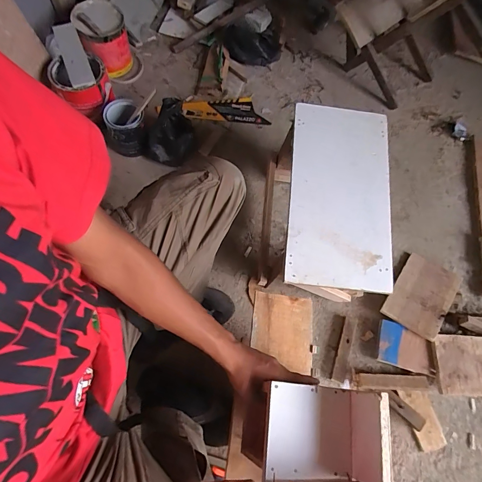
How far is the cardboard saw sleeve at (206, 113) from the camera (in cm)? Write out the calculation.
Opposite edges: (156, 110), (269, 121)
Real size: about 37.2 cm
Apparent size = sqrt((269 - 156)^2 + (121 - 110)^2) = 114 px
Focal length: about 330 px
Distance = focal length * real size / apparent size = 330 * 37.2 / 114 = 107.7 cm
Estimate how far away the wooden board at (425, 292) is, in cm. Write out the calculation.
Opposite edges: (441, 266), (407, 329)
Real size: about 19.2 cm
Apparent size = sqrt((441 - 407)^2 + (329 - 266)^2) = 72 px
Distance = focal length * real size / apparent size = 330 * 19.2 / 72 = 88.0 cm
